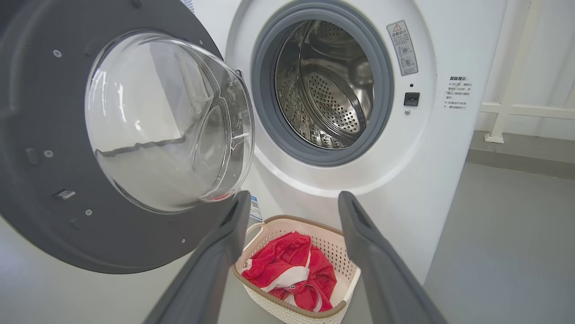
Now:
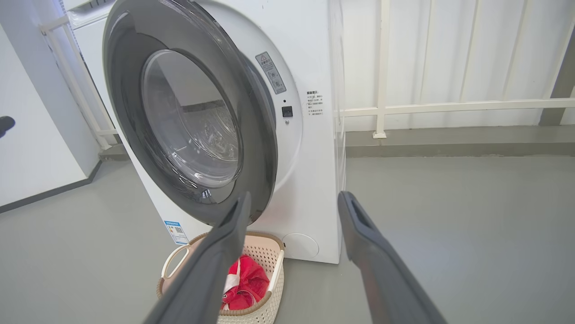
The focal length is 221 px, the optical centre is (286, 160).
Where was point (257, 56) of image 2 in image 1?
[389, 26]
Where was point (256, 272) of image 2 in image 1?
[326, 269]
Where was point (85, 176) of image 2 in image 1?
[180, 135]
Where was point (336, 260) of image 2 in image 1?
[423, 280]
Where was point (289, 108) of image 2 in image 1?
[415, 95]
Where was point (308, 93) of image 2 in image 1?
[451, 79]
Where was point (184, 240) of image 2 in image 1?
[258, 215]
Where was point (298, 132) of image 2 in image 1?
[419, 126]
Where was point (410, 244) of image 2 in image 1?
[521, 285]
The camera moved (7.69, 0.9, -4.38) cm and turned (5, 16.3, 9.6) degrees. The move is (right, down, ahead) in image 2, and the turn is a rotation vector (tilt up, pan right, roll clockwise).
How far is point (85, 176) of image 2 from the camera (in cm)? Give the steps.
Same point in image 1: (180, 135)
Lens distortion: too large to triangulate
Depth: about 146.5 cm
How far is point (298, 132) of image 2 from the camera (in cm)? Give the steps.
Same point in image 1: (419, 126)
Lens distortion: small
With the camera's turn undone = (419, 126) rotated by (-5, -16.3, -9.6) degrees = (339, 134)
Disparity in x = 339 - 298 = 41 px
Pixels from centre = 339 - 286 = 53 px
Depth = (focal length * move right - pixels from centre * move ahead) / disparity = (221 * 7.69 - 53 * (-4.38)) / 41 = (1699.49 - (-232.14)) / 41 = 1931.63 / 41 = 47.1 cm
